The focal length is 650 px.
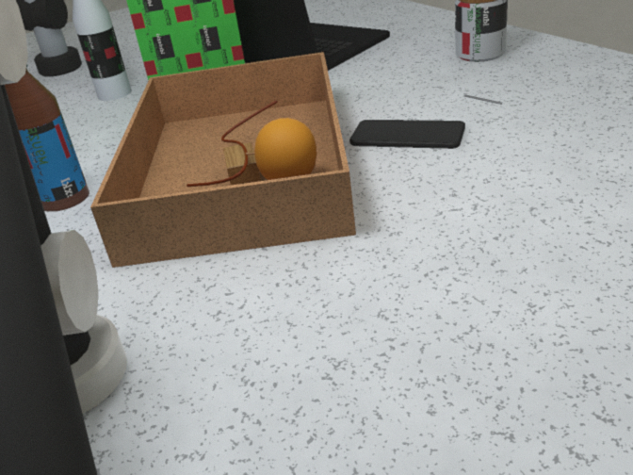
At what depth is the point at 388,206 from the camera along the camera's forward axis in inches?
28.38

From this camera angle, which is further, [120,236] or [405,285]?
[120,236]

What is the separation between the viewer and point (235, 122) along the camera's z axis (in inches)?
37.98

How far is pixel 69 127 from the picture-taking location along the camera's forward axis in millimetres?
1042

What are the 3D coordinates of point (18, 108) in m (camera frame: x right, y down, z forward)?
(-0.340, -0.146, 0.736)

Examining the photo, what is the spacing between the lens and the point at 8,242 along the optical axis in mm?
301

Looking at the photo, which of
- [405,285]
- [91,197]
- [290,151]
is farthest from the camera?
[91,197]

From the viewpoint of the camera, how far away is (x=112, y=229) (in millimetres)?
661

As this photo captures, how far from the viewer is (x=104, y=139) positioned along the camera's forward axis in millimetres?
985

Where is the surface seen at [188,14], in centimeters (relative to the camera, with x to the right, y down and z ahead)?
(-19.8, -34.6, 101.0)

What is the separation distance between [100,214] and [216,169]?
8.75 inches

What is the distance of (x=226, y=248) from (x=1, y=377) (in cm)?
42.9

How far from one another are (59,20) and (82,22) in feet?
0.805

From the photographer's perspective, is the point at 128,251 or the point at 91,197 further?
the point at 91,197

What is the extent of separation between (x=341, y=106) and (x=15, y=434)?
0.791 m

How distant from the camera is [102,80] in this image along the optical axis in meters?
1.105

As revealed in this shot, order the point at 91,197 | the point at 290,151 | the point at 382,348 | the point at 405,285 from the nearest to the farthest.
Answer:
the point at 382,348, the point at 405,285, the point at 290,151, the point at 91,197

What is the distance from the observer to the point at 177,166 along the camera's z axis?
866 mm

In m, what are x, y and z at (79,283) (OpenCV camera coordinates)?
(-0.181, 0.035, 0.495)

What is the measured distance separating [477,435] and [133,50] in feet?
3.832

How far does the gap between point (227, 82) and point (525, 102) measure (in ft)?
1.398

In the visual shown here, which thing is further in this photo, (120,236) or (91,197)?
(91,197)

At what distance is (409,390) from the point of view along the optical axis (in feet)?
1.629
